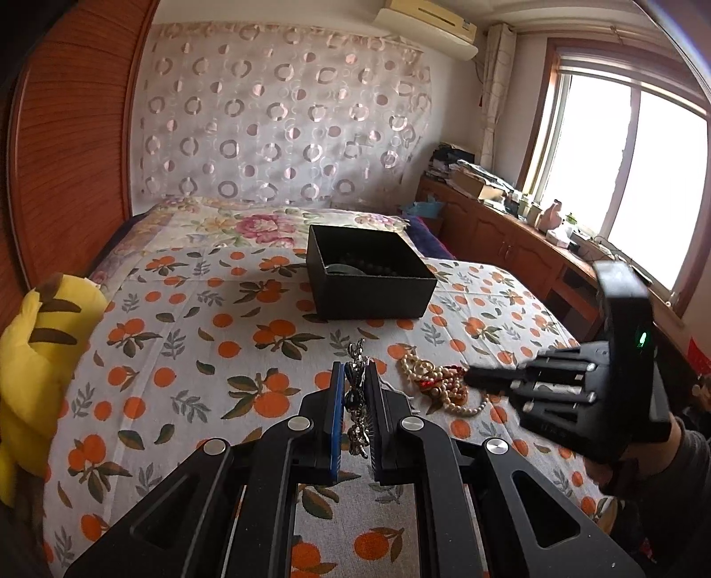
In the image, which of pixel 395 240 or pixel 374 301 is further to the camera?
pixel 395 240

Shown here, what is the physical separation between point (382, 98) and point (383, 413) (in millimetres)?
2287

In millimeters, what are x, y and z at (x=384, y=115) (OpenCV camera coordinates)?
(228, -1466, 1780)

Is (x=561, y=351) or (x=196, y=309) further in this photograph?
(x=196, y=309)

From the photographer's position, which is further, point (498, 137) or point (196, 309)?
point (498, 137)

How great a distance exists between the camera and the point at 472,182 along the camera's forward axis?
5.502 feet

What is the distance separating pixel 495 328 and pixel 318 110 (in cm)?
201.5

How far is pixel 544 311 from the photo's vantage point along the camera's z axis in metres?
0.425

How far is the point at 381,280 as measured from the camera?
27.3 centimetres

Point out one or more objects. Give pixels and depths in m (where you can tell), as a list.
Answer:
- wooden panel (65, 155)
- wooden cabinet (511, 241): 1.402 m
- yellow plush toy (41, 356)
- orange-print bedspread (199, 356): 0.213 m
- silver hairpin ornament (357, 356)
- open black box (369, 276)

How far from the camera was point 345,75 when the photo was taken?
151.1 cm

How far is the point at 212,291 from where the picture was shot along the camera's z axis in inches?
11.32

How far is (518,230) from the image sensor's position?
1342 mm

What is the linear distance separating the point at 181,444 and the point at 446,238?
2.074 m

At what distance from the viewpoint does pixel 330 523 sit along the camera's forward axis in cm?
12.9

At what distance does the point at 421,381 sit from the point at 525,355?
0.177 metres

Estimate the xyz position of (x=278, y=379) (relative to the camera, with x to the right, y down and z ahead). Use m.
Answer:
(-0.064, 0.064, 0.216)

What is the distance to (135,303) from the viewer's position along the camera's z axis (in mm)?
238
